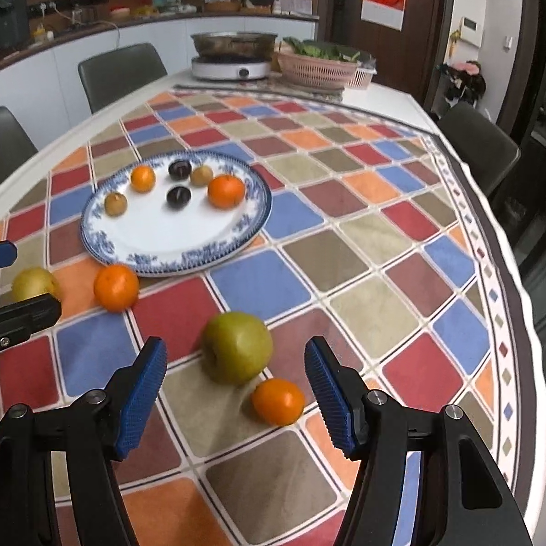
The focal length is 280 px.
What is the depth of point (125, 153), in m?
0.413
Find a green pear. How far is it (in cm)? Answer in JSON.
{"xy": [235, 339], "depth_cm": 16.7}
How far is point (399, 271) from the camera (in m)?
0.258
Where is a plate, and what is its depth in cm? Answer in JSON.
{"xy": [158, 240], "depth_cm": 27.9}
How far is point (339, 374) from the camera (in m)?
0.089
